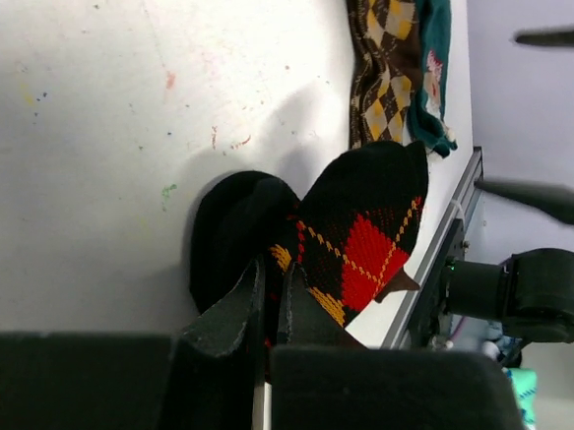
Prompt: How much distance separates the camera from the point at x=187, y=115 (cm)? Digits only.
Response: 14

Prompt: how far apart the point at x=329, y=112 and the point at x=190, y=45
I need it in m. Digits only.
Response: 0.10

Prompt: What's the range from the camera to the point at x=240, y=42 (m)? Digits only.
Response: 0.16

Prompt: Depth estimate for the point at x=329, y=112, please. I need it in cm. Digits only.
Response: 23

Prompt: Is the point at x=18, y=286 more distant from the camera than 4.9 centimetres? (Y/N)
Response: Y

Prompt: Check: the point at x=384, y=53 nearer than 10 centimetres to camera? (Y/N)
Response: N

